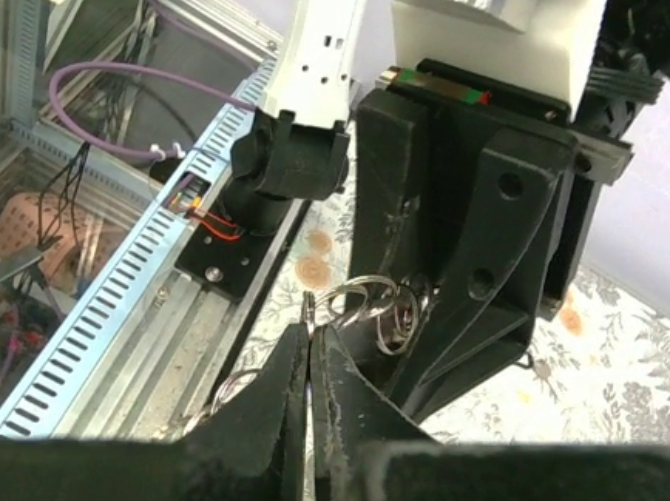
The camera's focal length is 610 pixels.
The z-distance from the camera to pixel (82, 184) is 0.543 m.
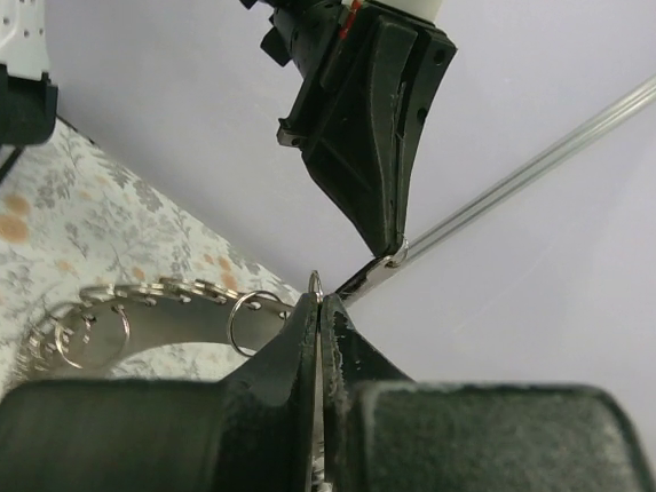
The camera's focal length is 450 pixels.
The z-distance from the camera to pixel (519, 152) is 0.924 m.
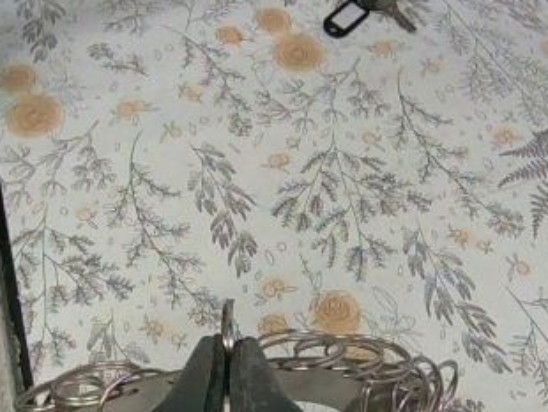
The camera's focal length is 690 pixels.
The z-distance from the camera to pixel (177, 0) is 0.565 m.
